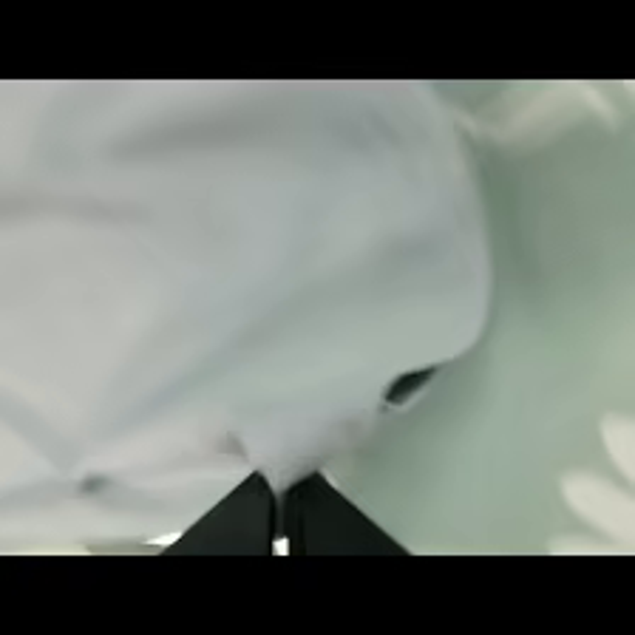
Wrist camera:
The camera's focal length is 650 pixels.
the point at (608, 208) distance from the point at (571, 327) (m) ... 0.03
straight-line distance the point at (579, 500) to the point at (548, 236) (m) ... 0.07
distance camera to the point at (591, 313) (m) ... 0.16
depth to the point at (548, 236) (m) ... 0.15
